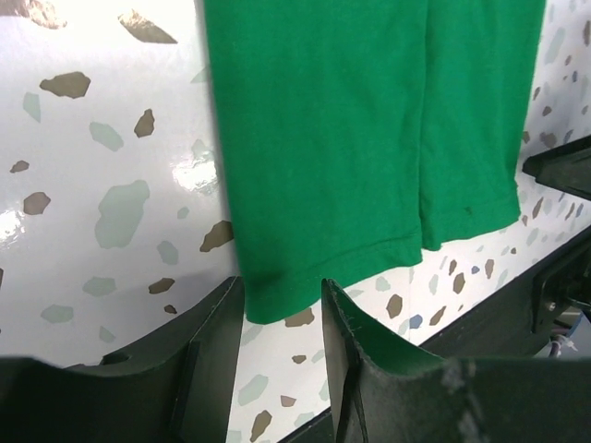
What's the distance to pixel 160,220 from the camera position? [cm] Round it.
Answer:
14 centimetres
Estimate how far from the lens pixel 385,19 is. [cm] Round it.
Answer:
16 centimetres
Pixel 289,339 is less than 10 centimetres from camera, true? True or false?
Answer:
false
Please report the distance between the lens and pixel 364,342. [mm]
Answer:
81 millimetres
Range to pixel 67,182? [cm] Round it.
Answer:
12 centimetres
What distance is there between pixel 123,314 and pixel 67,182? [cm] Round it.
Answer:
6 centimetres
